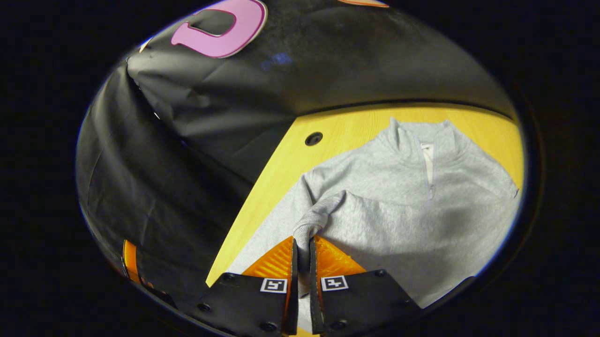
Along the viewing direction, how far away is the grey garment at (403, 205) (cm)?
17.8
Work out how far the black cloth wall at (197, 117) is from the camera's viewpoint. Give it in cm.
41.6
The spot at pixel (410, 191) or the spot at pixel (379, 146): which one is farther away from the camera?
spot at pixel (379, 146)
